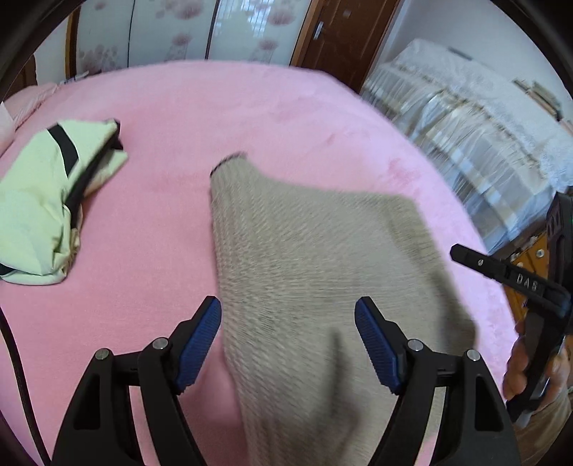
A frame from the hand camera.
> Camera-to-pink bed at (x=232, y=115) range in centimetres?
43.4
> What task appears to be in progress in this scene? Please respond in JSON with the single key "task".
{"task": "folding laundry"}
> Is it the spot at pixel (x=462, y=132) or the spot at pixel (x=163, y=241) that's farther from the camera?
spot at pixel (x=462, y=132)
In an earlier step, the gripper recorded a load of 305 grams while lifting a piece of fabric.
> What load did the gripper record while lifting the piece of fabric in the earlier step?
The gripper recorded a load of 305 grams.
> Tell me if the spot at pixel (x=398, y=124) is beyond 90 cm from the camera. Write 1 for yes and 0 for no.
1
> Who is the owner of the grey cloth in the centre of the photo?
The photo cannot show that.
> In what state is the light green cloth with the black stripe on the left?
The light green cloth is folded into a compact bundle.
